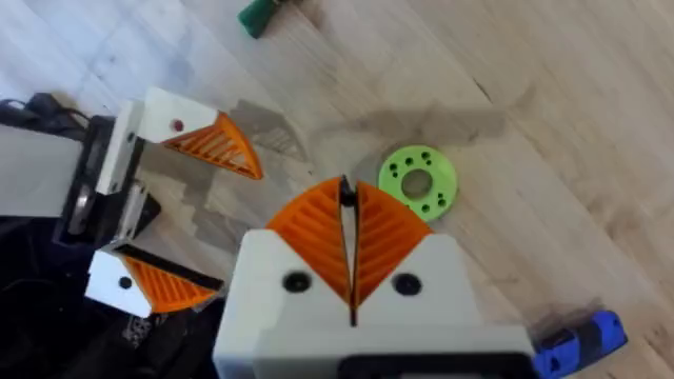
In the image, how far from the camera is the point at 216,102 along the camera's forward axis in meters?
0.454

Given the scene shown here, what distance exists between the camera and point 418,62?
1.408 feet

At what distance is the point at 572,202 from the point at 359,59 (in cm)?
29.6

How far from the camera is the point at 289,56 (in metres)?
0.438

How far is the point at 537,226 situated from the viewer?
454 mm

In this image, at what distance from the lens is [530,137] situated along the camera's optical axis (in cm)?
43.6

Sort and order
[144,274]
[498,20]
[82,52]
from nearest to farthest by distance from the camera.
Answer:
[144,274] → [498,20] → [82,52]

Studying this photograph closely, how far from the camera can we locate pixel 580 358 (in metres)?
0.442

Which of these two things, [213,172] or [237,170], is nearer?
[237,170]

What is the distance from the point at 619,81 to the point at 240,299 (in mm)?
476

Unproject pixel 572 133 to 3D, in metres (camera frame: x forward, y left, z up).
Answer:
(0.432, -0.259, 0.057)

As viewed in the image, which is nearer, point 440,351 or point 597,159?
point 440,351

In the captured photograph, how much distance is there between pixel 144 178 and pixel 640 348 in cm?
64.7

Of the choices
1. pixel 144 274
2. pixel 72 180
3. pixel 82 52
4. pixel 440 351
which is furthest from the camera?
pixel 82 52

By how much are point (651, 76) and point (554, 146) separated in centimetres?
12.2

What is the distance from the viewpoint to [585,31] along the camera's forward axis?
41.2cm

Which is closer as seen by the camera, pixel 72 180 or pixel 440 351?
pixel 440 351

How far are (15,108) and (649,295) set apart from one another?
0.791 metres

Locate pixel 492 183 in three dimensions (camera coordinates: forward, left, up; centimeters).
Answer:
(44.8, -17.5, 0.0)

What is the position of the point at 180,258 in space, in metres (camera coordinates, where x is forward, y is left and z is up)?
(0.493, 0.206, -0.095)

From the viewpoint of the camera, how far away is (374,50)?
43.0 cm

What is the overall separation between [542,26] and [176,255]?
1.664ft

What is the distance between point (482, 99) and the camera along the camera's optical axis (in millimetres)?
432
